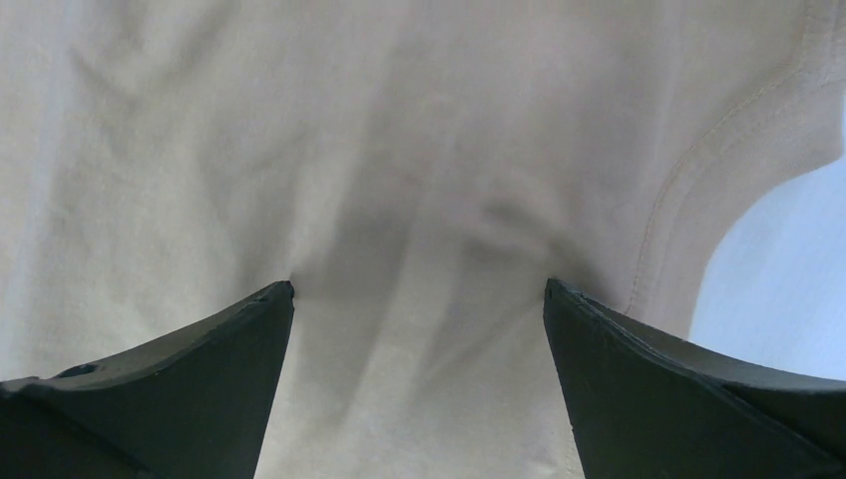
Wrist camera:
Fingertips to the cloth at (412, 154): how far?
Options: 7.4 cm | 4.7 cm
4.7 cm
